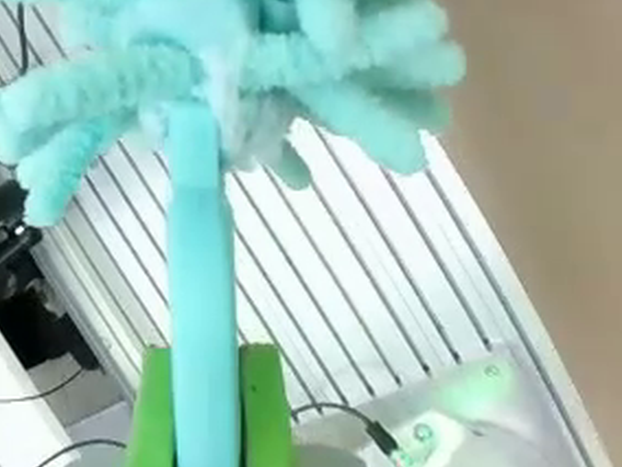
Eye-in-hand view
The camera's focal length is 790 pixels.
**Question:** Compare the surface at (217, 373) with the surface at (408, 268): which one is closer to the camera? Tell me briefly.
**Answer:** Should be the surface at (217, 373).

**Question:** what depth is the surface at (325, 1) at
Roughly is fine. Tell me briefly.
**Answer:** 95 mm or so.

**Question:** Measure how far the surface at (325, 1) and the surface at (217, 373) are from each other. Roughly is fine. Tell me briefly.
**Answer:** About 53 mm apart.

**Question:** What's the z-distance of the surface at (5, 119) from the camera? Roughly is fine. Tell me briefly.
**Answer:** Roughly 105 mm.

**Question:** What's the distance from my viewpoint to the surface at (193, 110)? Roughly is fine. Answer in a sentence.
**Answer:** I'd say 103 mm.

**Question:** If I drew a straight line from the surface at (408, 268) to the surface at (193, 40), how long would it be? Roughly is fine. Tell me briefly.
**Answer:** Looks like 532 mm.

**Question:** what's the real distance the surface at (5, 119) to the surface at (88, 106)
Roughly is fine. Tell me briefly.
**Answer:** ~13 mm

